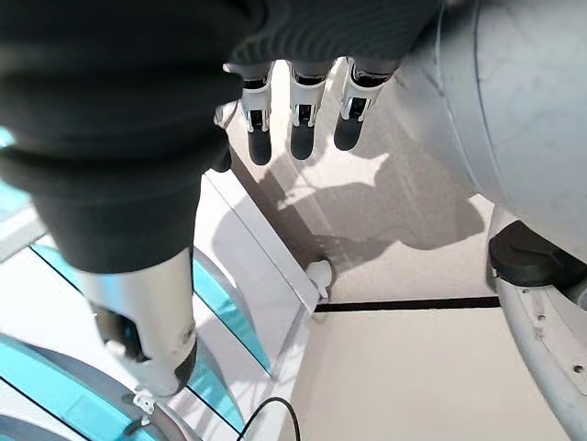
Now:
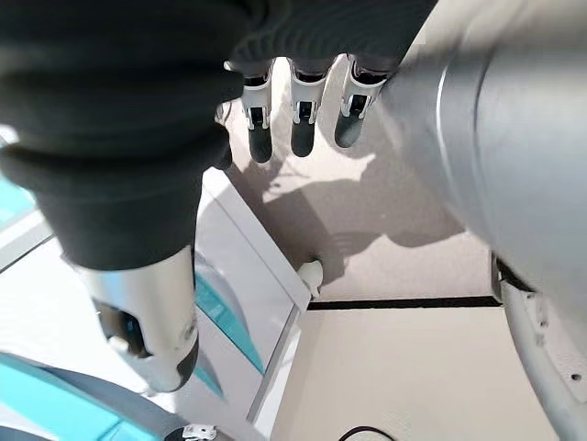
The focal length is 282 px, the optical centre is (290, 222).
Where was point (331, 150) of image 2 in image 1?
[340, 150]
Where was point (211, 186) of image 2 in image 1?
[220, 185]
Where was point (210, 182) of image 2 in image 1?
[219, 182]
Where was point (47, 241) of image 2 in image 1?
hidden
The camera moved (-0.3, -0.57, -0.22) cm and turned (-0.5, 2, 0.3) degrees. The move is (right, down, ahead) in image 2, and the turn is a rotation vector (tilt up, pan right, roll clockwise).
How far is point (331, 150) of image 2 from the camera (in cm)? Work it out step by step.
Match in image 1: (340, 150)
Lens distortion: small
Without the rotation = (340, 150) rotated by (0.5, -2, -0.3) degrees = (330, 148)
Parallax in y = 148 - 150 = -2 px, too small to triangulate
Estimated depth ~ 74.9 cm
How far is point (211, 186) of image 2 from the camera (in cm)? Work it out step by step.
Match in image 1: (220, 185)
Lens distortion: small
Without the rotation = (220, 185) rotated by (0.5, -2, -0.3) degrees = (209, 183)
Parallax in y = 183 - 186 = -3 px, too small to triangulate
Estimated depth ~ 62.4 cm
